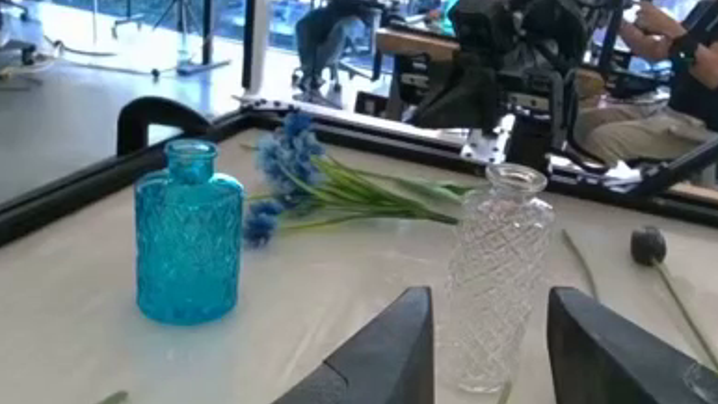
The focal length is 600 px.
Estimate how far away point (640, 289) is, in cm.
54.5
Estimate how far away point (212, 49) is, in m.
4.17
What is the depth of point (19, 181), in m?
2.30
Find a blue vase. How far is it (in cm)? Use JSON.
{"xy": [188, 196], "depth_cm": 35.7}
